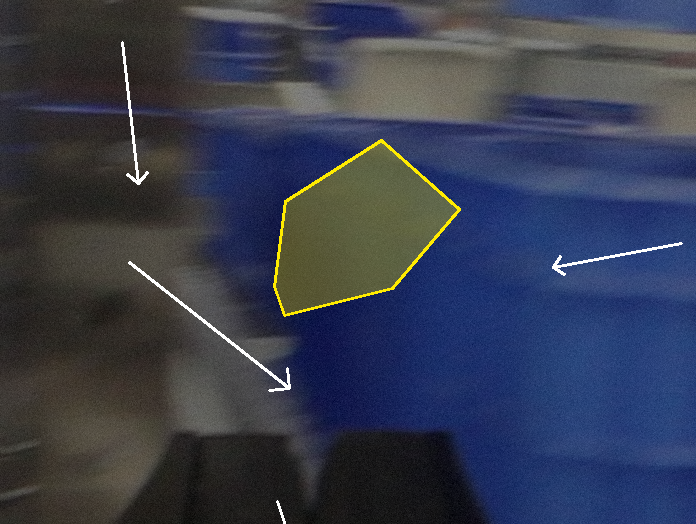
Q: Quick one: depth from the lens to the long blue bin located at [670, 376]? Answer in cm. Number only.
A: 32.2
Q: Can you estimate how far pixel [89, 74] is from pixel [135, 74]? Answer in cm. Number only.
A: 1.3
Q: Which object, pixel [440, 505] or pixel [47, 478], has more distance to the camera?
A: pixel [47, 478]
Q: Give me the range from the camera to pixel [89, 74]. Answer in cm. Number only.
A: 29.6
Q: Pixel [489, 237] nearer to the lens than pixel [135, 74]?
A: No.
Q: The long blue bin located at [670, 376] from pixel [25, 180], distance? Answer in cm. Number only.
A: 19.2
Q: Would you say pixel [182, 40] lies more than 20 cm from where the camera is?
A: Yes.
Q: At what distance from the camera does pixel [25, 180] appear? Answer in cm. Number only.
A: 29.9
